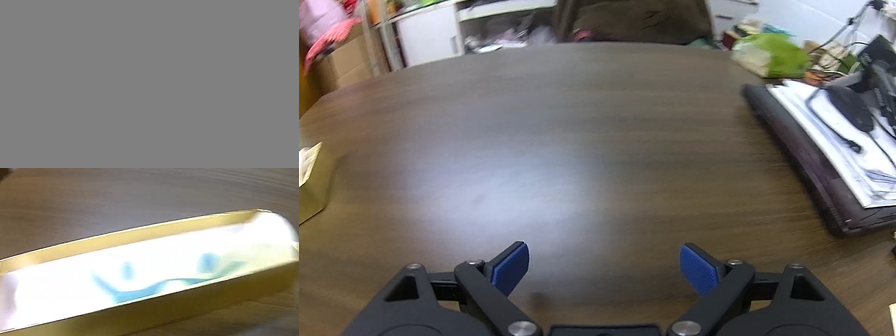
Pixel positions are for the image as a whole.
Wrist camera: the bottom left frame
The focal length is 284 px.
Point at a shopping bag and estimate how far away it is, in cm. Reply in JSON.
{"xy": [149, 272], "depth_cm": 24.1}
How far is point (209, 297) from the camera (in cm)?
25.9
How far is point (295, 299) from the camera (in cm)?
29.5
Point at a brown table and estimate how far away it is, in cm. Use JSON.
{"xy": [187, 191], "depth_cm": 42.9}
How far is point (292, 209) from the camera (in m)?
0.42
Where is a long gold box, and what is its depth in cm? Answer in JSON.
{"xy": [145, 307], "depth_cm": 23.3}
